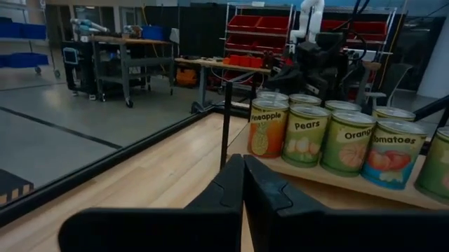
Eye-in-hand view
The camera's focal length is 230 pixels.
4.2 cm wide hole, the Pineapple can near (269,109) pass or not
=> Nope.
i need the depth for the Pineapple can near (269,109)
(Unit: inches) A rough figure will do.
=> 16 in.
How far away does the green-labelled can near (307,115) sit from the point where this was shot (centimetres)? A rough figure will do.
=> 38 cm.
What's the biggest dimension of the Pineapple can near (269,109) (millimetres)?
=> 110 mm.
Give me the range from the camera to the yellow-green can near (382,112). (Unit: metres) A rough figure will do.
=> 0.42 m.
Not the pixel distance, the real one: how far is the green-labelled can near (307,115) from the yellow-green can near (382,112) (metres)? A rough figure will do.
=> 0.16 m.
